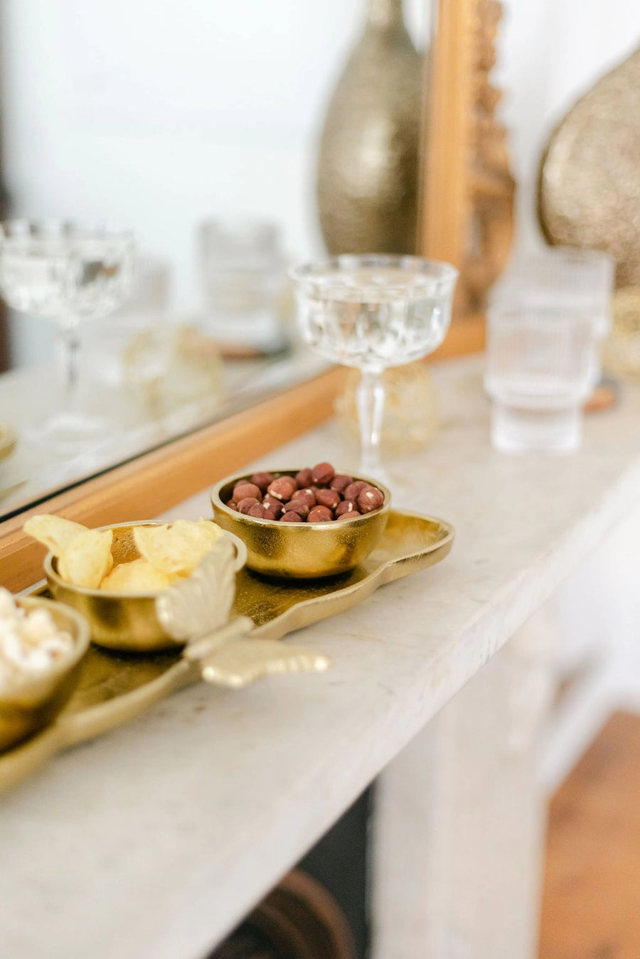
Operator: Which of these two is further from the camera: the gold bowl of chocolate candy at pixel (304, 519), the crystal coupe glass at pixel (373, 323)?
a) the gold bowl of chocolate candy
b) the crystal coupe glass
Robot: b
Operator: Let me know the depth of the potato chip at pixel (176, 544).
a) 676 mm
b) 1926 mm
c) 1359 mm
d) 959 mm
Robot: a
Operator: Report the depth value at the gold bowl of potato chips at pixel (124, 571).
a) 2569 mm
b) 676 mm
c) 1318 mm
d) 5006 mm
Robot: b
